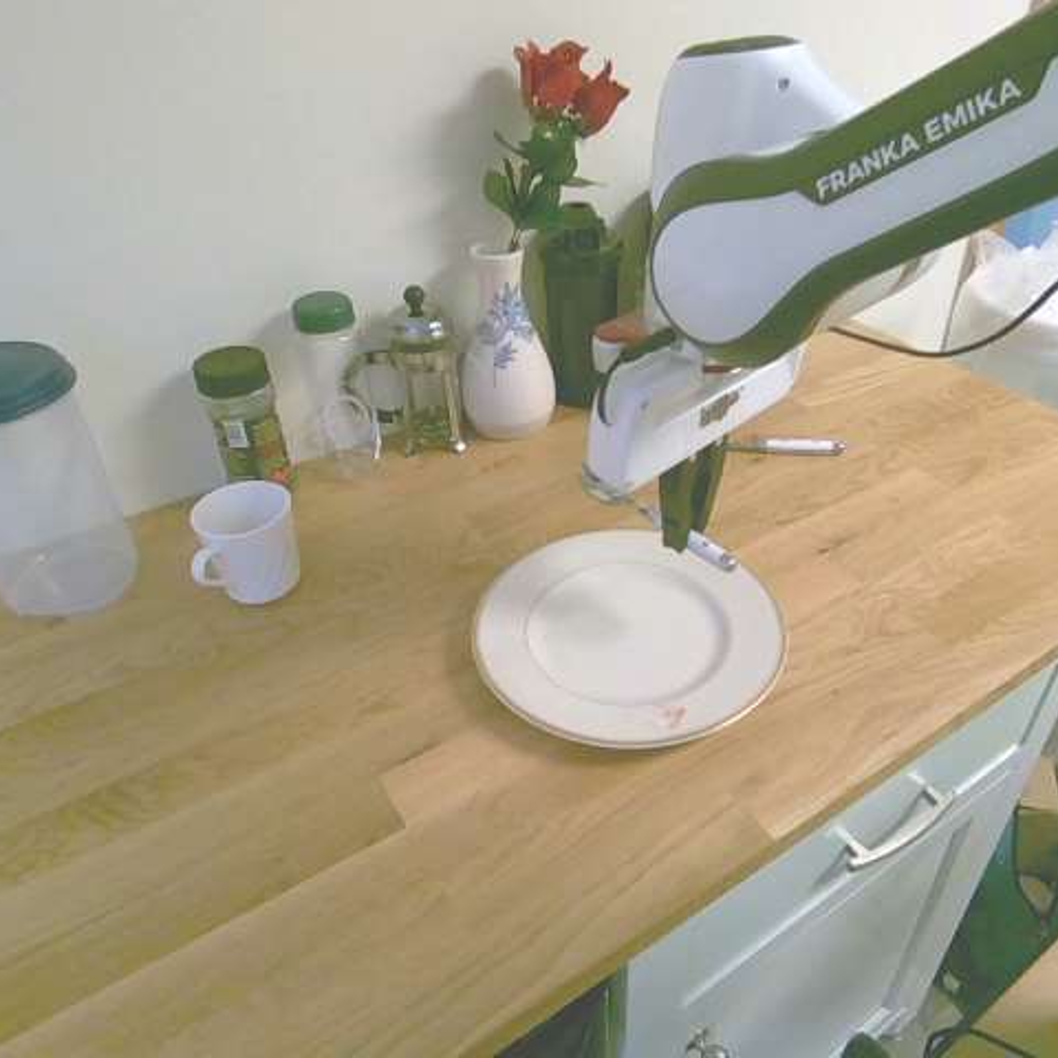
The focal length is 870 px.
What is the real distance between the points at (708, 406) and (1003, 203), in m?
0.284
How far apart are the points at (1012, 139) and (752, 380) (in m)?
0.314
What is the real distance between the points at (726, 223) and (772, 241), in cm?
2.4
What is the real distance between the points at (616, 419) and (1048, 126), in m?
0.291
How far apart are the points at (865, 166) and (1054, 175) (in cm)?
6.9
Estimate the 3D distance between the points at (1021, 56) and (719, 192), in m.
0.128
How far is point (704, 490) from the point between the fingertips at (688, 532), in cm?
4.6
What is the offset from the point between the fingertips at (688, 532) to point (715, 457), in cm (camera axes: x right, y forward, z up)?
1.4, -4.7, 5.6
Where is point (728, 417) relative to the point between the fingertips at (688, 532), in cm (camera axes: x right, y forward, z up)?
1.9, -7.3, 8.2
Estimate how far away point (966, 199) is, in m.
0.328
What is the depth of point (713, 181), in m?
0.394
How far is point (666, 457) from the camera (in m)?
0.586
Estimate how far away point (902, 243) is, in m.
0.350
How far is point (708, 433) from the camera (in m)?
0.611
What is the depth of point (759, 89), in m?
0.459
